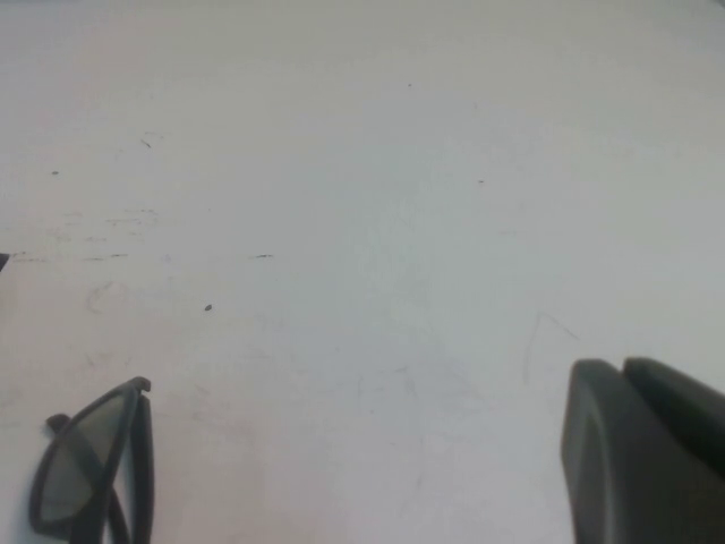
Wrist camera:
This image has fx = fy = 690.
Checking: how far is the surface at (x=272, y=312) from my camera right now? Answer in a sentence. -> It's 33.5 cm away.
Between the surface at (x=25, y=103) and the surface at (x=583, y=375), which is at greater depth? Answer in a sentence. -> The surface at (x=25, y=103) lies farther out.
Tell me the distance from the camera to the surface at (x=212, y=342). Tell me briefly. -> Roughly 32.0 cm.
